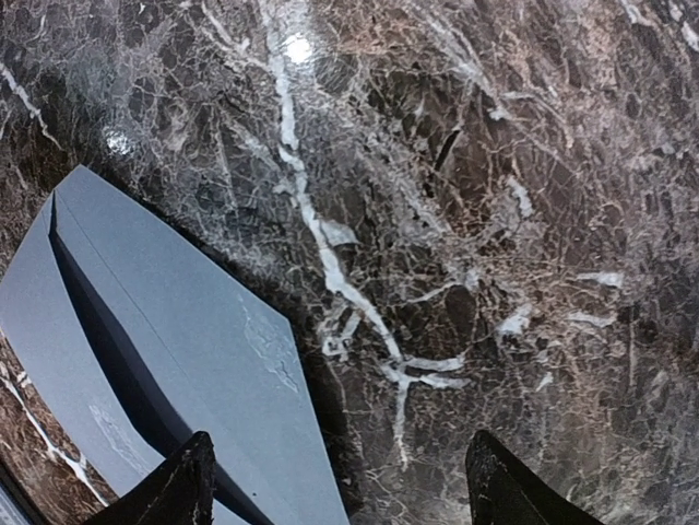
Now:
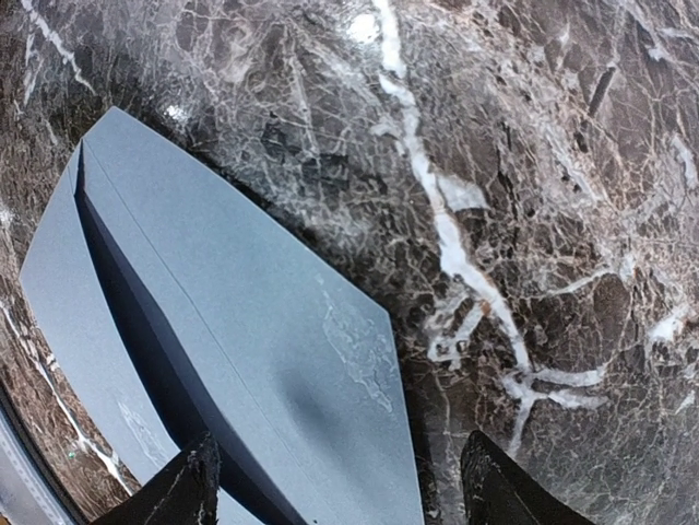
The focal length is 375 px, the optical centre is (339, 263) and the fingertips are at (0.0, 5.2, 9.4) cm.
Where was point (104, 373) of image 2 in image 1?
[76, 381]
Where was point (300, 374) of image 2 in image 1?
[231, 369]
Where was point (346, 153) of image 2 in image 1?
[256, 206]
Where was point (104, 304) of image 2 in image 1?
[77, 324]
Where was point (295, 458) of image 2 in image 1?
[233, 439]
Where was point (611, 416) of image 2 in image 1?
[476, 394]
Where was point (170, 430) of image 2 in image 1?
[135, 423]
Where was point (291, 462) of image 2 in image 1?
[230, 443]
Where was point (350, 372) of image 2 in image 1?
[265, 365]
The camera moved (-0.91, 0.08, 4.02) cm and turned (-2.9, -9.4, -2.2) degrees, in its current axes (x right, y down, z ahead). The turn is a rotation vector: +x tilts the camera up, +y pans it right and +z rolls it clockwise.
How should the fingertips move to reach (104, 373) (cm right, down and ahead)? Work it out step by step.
In image 1: (76, 381)
Lens distortion: too large to triangulate
Depth by eye ≈ 13.3 cm
Right of the camera ≈ -10.0 cm
Down from the camera ≈ 4.7 cm
Offset = (right, down, depth) - fingertips = (-10.0, 4.7, 13.3) - (0.0, 5.2, 9.4) = (-10.0, -0.5, 3.9) cm
Between the fingers? no
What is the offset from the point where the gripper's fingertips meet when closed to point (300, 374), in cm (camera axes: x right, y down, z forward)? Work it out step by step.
In image 1: (231, 369)
Lens distortion: too large to triangulate
Depth by eye ≈ 10.7 cm
Right of the camera = (x - centre x) * depth / focal length = (300 - 339) * 10.7 / 375 = -1.1 cm
Down from the camera = (y - centre y) * depth / focal length = (374 - 263) * 10.7 / 375 = 3.2 cm
Offset = (right, down, depth) - fingertips = (-1.1, 3.2, 10.7) - (0.0, 5.2, 9.4) = (-1.1, -2.0, 1.3) cm
Between the fingers? no
